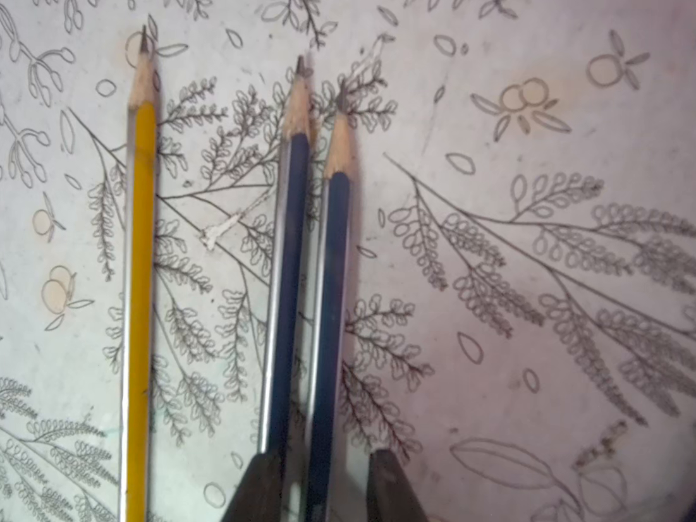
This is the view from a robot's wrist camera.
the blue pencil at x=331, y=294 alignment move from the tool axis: 0 cm right, then 3 cm up.
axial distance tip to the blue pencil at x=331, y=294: 2 cm.
